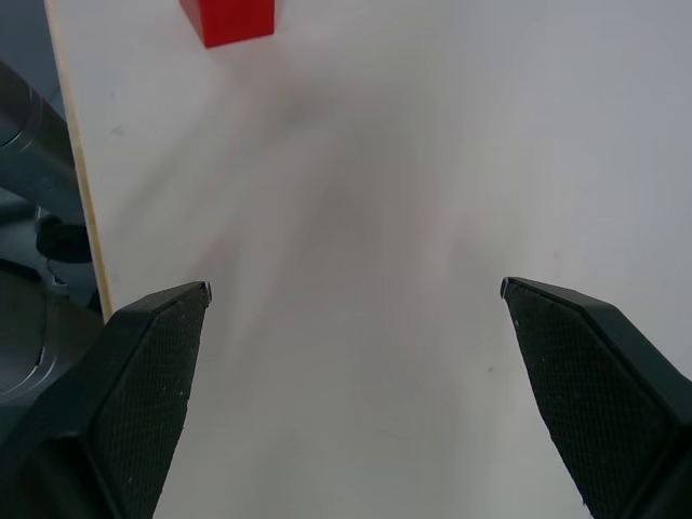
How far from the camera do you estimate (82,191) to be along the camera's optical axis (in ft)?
0.498

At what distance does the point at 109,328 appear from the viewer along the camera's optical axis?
0.072 meters

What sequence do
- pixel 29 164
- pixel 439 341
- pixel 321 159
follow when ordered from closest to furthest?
pixel 439 341 → pixel 321 159 → pixel 29 164

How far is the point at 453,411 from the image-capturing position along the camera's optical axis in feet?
0.402

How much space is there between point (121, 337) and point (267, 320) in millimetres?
71

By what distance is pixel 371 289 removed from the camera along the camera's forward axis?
151mm

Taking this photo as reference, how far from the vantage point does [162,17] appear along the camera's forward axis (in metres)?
0.194

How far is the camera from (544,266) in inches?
6.49

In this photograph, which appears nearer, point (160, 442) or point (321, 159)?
point (160, 442)

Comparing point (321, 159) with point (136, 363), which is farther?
point (321, 159)

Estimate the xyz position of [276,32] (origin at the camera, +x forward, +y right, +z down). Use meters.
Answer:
(0.201, -0.030, -0.106)

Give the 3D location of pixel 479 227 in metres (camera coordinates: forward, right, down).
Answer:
(0.170, 0.056, -0.011)

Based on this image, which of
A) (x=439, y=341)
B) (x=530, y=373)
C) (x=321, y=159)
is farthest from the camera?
(x=321, y=159)

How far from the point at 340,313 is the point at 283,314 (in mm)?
19

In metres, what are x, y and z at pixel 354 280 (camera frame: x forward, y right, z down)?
(0.152, 0.005, 0.009)

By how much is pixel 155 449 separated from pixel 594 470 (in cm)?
7.3

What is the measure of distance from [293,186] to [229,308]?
5.5 cm

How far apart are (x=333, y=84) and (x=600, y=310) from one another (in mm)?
155

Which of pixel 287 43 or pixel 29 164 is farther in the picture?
pixel 29 164

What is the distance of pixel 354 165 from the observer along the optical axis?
0.175 m

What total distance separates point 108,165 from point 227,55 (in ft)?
0.245

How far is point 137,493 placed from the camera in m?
0.065

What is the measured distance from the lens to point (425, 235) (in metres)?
0.165
